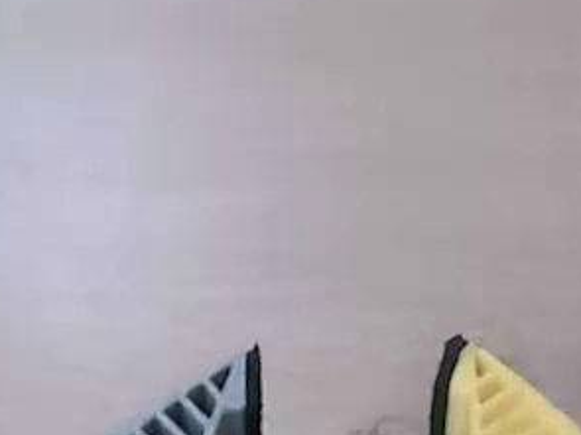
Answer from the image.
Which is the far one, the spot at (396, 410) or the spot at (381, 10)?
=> the spot at (381, 10)
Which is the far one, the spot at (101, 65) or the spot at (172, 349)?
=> the spot at (101, 65)
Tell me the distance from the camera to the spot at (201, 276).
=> 19.3cm
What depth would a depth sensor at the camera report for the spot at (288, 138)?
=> 20.4cm
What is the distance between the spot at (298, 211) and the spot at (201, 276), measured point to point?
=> 2.5cm
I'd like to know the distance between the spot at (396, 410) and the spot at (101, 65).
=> 10.7cm
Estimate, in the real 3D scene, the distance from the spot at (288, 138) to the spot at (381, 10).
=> 4.0cm
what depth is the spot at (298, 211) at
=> 19.7cm
